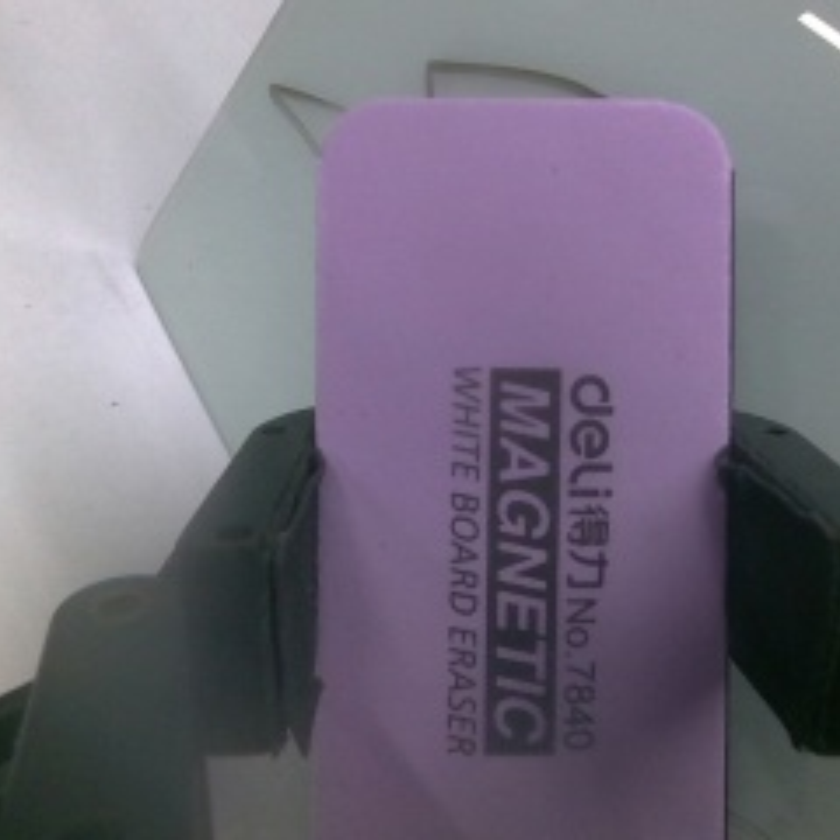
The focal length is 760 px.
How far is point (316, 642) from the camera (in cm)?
7.9
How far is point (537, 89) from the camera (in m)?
0.13
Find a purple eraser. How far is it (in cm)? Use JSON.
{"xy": [526, 218], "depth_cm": 7.9}
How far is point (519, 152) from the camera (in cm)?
7.9
